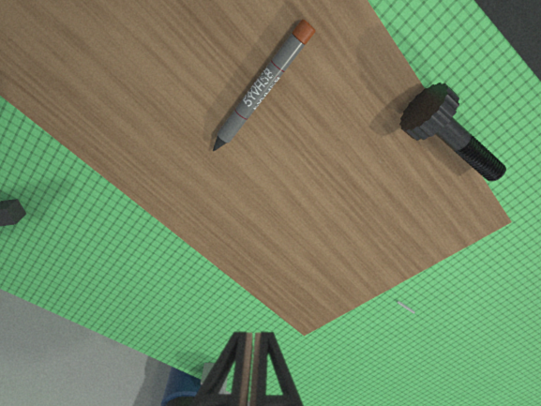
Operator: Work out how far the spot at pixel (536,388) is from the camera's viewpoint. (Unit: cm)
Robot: 55 cm
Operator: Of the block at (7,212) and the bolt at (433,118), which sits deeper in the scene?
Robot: the block
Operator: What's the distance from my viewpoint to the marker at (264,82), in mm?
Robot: 303 mm
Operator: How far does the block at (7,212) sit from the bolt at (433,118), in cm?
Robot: 41 cm
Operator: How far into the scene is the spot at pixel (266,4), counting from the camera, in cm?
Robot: 28 cm
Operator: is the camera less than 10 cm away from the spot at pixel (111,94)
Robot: no
